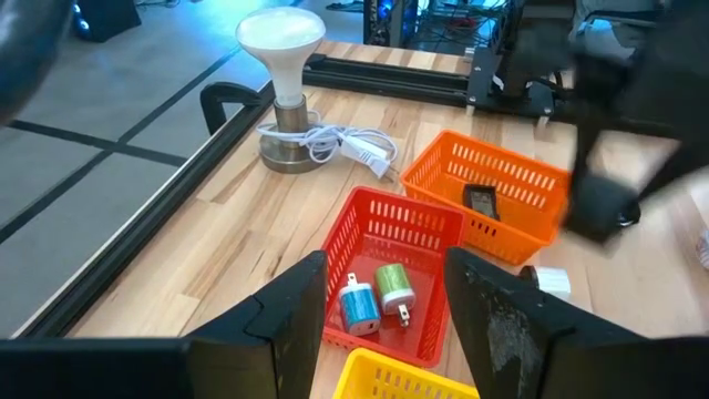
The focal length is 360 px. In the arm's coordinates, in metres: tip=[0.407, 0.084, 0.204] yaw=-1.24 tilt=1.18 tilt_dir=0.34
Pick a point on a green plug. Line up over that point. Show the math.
Green plug: pixel (393, 287)
Where the gripper would land: below the picture
Offset right in the picture ≈ 0.016 m
Offset up in the picture ≈ 0.112 m
Picture right, in the arm's axes = (cos(yaw), sin(yaw)) = (cos(-1.24), sin(-1.24)) = (0.325, -0.946)
Picture up, in the arm's axes = (-sin(yaw), cos(yaw)) = (0.946, 0.325)
Move = offset right × picture right + offset up × picture up = 0.016 × (0.325, -0.946) + 0.112 × (0.946, 0.325) = (0.111, 0.021) m
New position = tip + move = (0.407, 0.084) + (0.111, 0.021) = (0.518, 0.105) m
Length of the move = √(0.111² + 0.021²) = 0.113 m
Lined up to begin with (within 0.02 m)? 0.113 ≥ 0.02, so no
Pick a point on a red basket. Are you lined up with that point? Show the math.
Red basket: pixel (382, 237)
Where the gripper would land: below the picture
Offset right in the picture ≈ 0.011 m
Offset up in the picture ≈ 0.189 m
Picture right, in the arm's axes = (cos(yaw), sin(yaw)) = (cos(-1.24), sin(-1.24)) = (0.325, -0.946)
Picture up, in the arm's axes = (-sin(yaw), cos(yaw)) = (0.946, 0.325)
Move = offset right × picture right + offset up × picture up = 0.011 × (0.325, -0.946) + 0.189 × (0.946, 0.325) = (0.182, 0.051) m
New position = tip + move = (0.407, 0.084) + (0.182, 0.051) = (0.589, 0.135) m
Length of the move = √(0.182² + 0.051²) = 0.189 m
Lined up (within 0.02 m)? 0.189 ≥ 0.02, so no
